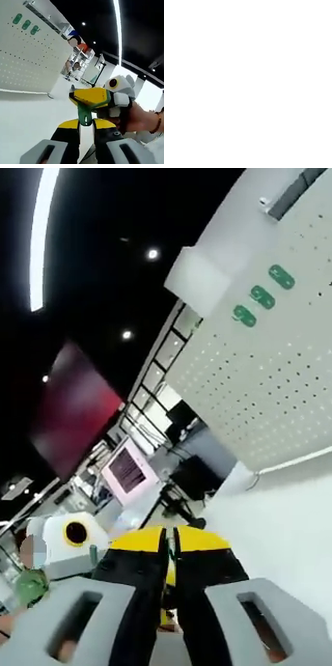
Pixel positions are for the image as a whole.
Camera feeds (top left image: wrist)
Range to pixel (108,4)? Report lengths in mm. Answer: 1679 mm.
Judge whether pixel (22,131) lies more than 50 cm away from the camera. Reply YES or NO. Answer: NO
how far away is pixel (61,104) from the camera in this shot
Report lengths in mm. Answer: About 560 mm.
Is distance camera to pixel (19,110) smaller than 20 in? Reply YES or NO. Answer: YES
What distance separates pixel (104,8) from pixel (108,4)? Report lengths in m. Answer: Somewhere around 0.223 m.
